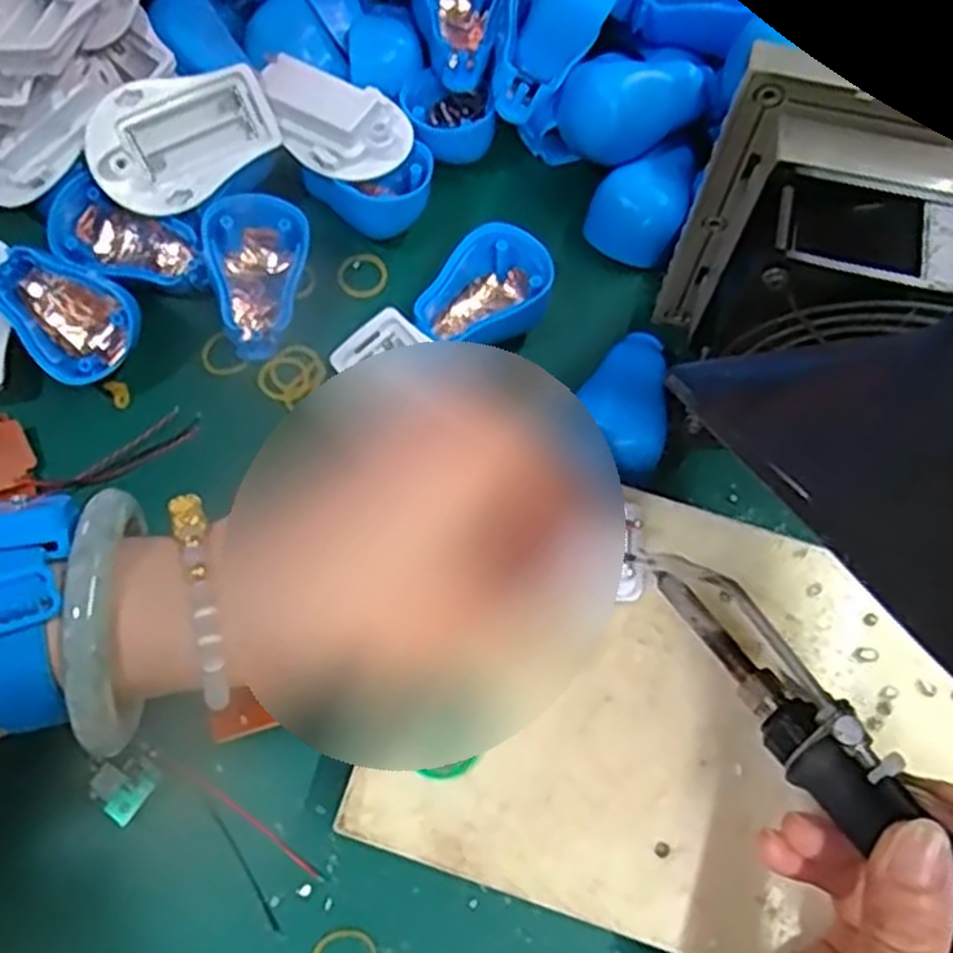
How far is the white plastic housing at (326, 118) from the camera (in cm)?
42.0
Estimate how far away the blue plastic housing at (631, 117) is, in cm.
42.3
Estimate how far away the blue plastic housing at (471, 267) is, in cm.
41.1
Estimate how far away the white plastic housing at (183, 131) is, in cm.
40.9
